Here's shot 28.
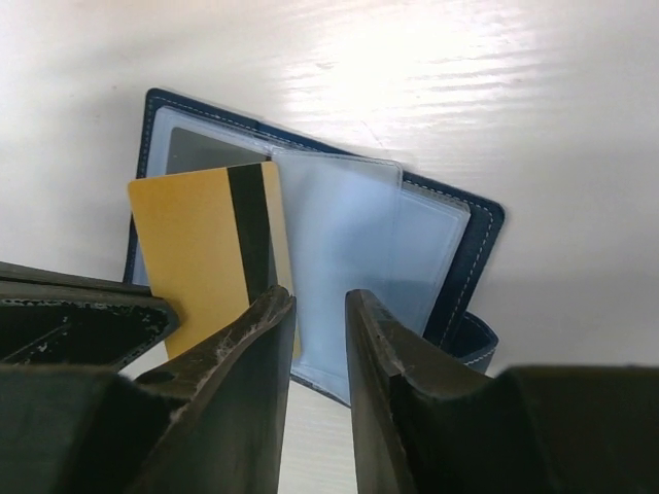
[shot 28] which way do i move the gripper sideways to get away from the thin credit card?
right
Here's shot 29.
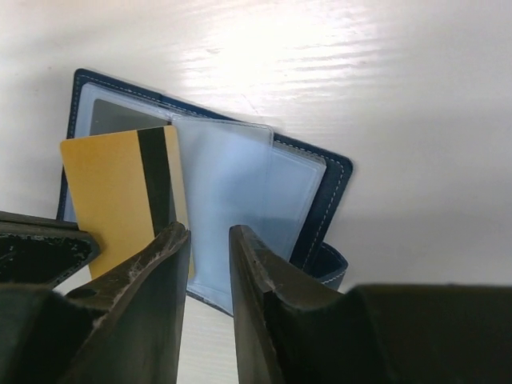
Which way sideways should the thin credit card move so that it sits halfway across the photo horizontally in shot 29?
right
